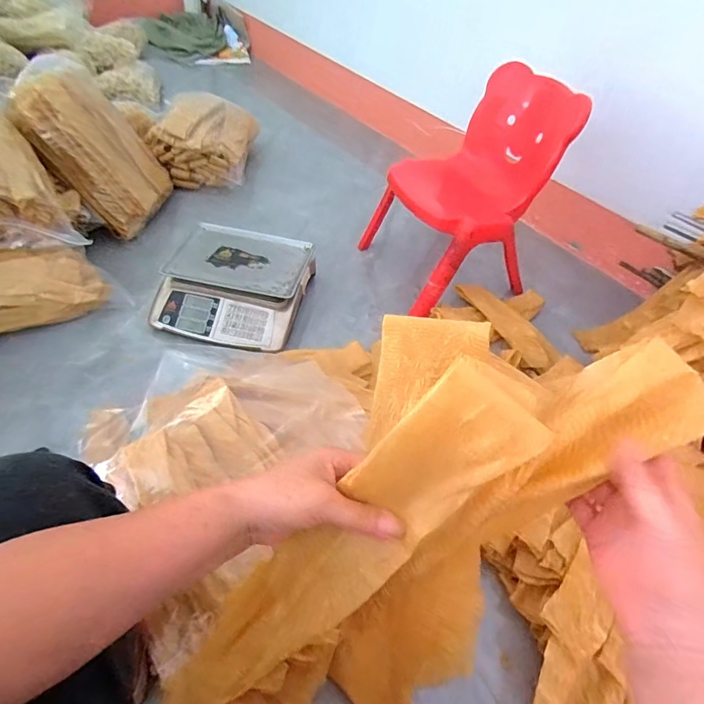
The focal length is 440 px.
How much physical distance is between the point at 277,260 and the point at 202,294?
208 mm

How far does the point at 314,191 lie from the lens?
153.5cm

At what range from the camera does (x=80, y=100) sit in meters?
1.170

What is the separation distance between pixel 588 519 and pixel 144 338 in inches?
39.27

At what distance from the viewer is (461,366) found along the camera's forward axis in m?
0.269

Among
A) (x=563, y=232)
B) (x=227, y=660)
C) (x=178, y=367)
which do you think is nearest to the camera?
(x=227, y=660)

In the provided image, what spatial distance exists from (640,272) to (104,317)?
143.1 cm

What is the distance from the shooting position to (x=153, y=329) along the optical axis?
1060 mm

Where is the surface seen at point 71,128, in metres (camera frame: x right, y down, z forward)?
(-0.733, -0.585, 1.143)

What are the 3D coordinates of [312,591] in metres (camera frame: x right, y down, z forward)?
(-0.031, 0.189, 0.345)

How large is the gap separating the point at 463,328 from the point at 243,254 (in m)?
0.905

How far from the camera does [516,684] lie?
2.194ft

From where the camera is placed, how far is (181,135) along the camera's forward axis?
55.07 inches

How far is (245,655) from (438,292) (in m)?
0.938

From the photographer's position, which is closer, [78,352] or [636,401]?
[636,401]

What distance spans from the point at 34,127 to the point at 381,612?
1.345 metres

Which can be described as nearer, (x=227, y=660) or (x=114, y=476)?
(x=227, y=660)

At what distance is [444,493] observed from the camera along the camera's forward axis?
30.3cm

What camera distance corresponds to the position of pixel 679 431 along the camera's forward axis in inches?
11.44

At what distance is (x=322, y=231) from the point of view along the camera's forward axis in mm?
1408

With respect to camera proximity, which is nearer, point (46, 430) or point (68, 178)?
point (46, 430)

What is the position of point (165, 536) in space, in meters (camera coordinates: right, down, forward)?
(-0.126, 0.125, 0.295)

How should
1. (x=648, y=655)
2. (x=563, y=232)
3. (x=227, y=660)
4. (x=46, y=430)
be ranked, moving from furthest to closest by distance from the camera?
(x=563, y=232) → (x=46, y=430) → (x=227, y=660) → (x=648, y=655)
